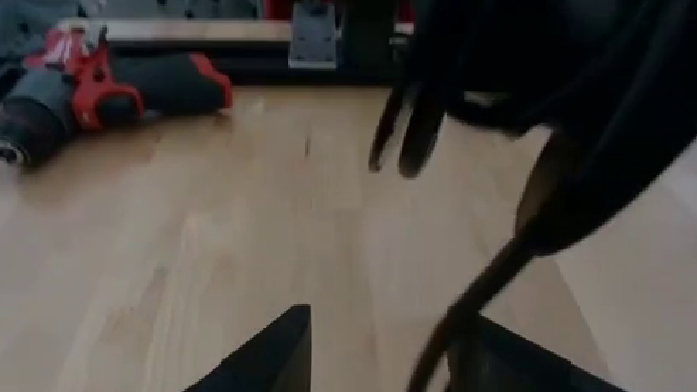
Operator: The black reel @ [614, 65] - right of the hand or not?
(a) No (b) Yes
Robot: b
